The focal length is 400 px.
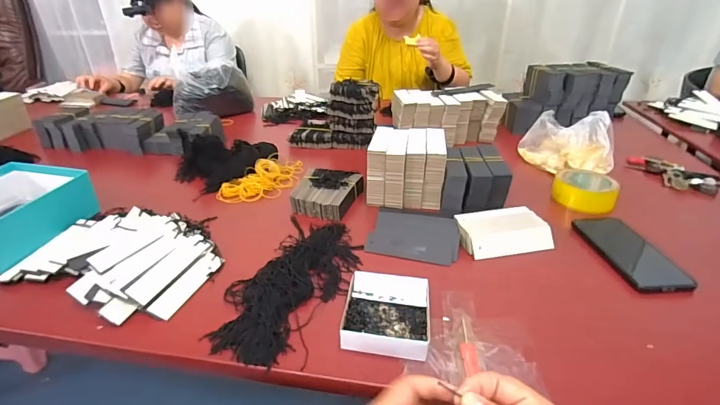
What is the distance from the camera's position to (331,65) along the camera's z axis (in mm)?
1929

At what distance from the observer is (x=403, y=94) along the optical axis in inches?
39.86

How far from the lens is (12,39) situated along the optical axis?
6.036 ft

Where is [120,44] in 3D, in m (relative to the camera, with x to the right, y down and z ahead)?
(-1.220, -0.806, 1.907)

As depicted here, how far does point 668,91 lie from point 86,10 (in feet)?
8.943

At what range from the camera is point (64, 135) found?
0.935 m

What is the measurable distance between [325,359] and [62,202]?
52.3 cm

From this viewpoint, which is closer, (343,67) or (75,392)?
(75,392)

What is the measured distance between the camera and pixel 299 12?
186.0 centimetres

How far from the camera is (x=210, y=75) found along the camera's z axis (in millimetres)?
1122

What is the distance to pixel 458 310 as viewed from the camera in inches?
20.19

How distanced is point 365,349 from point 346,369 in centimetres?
3.0

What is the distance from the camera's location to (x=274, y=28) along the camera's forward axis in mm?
1914

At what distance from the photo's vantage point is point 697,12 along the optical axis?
5.475 feet

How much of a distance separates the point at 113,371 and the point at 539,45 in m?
2.060

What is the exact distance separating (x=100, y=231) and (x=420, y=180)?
534mm

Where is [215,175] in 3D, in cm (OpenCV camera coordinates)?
(-30.2, -5.7, 80.7)

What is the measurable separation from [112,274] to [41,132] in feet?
2.260

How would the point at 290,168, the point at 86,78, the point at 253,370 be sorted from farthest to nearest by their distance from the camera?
the point at 86,78 > the point at 290,168 > the point at 253,370

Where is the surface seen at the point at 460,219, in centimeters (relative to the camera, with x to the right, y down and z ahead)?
(15.5, 2.6, 64.8)

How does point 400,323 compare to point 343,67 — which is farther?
point 343,67

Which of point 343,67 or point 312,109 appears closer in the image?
point 312,109

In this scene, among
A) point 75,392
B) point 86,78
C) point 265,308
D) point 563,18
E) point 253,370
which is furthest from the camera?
point 563,18
